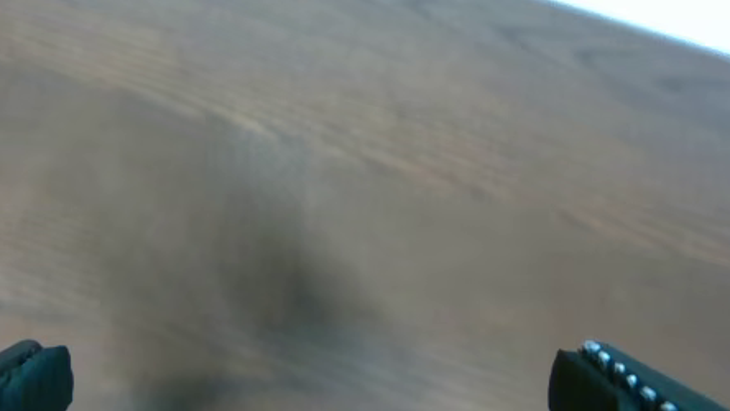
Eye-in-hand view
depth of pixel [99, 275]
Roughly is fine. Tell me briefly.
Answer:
32cm or so.
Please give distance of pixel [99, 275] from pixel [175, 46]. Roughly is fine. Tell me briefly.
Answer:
Around 22cm, point to point.
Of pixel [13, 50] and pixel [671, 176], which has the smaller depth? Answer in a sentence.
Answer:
Pixel [13, 50] is nearer.
